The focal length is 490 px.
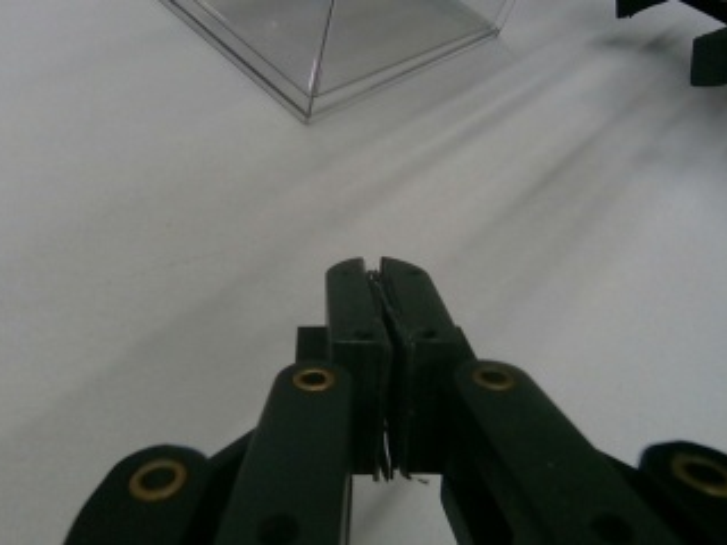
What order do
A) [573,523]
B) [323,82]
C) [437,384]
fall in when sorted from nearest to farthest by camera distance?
1. [573,523]
2. [437,384]
3. [323,82]

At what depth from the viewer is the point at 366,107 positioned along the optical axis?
0.22 m

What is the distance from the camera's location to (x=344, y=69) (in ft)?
0.78

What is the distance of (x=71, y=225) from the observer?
150 mm

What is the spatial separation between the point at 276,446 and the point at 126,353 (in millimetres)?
93

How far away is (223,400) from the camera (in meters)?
0.13

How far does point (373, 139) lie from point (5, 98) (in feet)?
0.47

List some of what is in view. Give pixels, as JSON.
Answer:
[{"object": "box", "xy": [339, 44]}]

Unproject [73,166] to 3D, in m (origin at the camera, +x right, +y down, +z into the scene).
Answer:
(-0.101, -0.037, 0.163)

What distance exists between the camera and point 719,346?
0.19m

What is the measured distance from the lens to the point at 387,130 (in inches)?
8.58

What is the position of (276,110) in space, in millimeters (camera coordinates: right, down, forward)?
(-37, -69, 207)

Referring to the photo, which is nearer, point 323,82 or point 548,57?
point 323,82

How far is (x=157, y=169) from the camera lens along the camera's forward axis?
0.17 metres

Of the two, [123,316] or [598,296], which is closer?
[123,316]

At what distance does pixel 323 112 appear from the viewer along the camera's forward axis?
0.21m

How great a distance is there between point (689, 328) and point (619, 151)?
0.10m

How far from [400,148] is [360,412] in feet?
0.50
